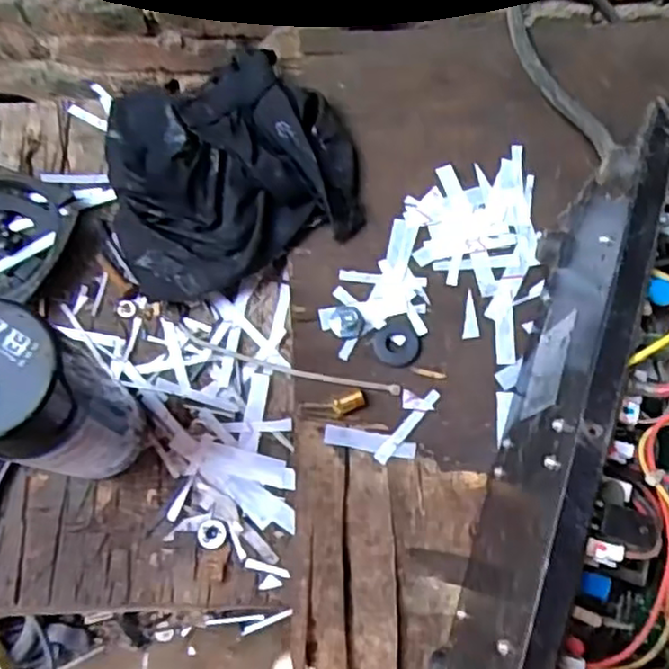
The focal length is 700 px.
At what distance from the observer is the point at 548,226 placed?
47.5 cm

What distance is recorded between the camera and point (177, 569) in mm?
426

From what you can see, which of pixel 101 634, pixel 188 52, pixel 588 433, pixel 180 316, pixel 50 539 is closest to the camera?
pixel 588 433

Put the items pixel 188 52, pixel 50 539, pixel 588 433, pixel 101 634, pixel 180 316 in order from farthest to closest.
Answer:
pixel 101 634 > pixel 188 52 > pixel 180 316 > pixel 50 539 > pixel 588 433

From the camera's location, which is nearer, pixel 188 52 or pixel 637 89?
pixel 637 89

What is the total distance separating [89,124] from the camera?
1.597ft

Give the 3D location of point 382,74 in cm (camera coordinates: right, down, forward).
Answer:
(3.4, -18.4, 49.1)

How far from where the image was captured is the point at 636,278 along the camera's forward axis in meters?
0.320

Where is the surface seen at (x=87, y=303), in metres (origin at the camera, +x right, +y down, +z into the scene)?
(-0.162, -0.020, 0.456)

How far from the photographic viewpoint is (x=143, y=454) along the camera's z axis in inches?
17.19

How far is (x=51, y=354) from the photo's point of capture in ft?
0.871

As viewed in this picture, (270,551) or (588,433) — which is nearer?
(588,433)

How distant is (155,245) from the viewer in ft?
1.434

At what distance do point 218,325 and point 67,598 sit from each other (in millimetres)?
188

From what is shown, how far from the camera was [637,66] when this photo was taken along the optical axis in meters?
0.498

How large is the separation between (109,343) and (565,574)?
0.306 m

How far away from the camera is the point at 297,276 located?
18.12 inches

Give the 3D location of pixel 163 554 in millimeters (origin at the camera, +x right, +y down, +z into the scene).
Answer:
(-105, 135, 426)

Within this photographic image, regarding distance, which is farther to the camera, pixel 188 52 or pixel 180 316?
pixel 188 52

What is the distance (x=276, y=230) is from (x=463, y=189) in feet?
0.435

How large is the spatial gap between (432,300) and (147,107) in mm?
225

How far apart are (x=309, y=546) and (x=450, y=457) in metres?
0.103

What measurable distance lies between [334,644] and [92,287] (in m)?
0.270
